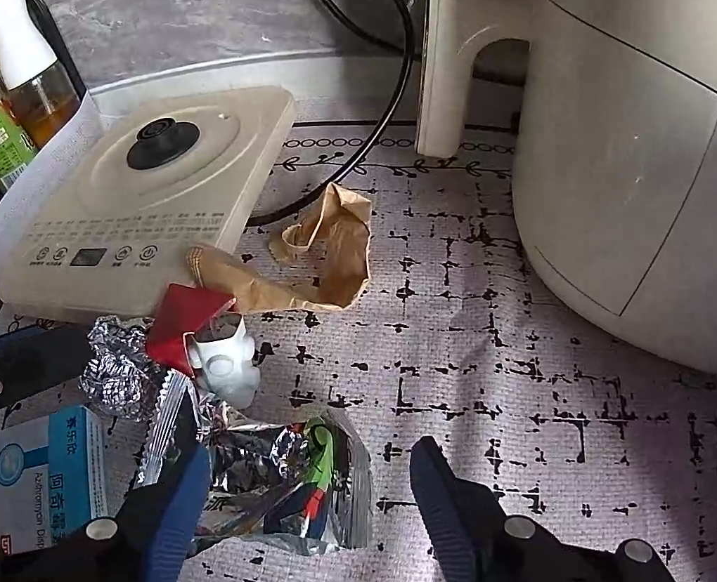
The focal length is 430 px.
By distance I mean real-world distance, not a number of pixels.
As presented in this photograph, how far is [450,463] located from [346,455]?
0.047 meters

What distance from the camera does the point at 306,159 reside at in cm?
29.6

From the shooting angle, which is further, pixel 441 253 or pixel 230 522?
pixel 441 253

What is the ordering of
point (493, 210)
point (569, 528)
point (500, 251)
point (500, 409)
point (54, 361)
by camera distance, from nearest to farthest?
point (54, 361) → point (569, 528) → point (500, 409) → point (500, 251) → point (493, 210)

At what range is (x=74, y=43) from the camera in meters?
0.292

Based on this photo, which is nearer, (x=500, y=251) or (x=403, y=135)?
(x=500, y=251)

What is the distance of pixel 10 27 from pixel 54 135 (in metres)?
0.114

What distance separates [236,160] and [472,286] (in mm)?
159

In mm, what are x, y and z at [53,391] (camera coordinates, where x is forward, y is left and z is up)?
(190, 168, -53)

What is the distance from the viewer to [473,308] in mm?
206

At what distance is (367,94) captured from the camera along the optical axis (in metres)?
0.318

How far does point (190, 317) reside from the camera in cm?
16.3

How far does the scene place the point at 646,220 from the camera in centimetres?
13.3

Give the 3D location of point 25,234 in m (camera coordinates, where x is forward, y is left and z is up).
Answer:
(0.236, 0.231, 0.047)

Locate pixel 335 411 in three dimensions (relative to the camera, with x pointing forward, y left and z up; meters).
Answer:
(0.178, 0.009, -0.051)

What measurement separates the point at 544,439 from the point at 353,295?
0.104 meters

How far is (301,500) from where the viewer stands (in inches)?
4.78

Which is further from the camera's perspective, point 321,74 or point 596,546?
point 321,74

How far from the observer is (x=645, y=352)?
0.607 ft

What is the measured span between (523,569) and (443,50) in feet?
0.713

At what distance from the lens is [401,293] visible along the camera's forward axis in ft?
0.707

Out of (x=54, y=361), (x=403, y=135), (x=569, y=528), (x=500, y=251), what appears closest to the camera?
(x=54, y=361)

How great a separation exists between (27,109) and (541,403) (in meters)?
0.425
